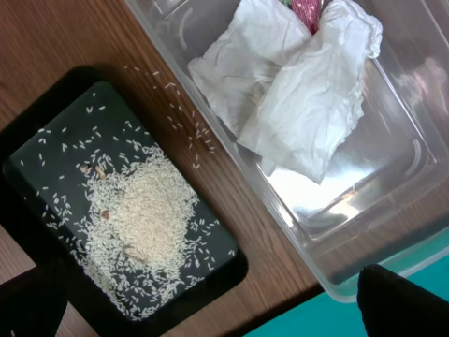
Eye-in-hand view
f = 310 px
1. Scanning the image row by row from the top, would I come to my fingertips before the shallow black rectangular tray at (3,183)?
No.
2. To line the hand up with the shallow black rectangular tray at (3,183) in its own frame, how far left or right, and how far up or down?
9.5 in left and 3.7 in down.
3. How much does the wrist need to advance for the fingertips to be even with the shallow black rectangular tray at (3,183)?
9.0 in.
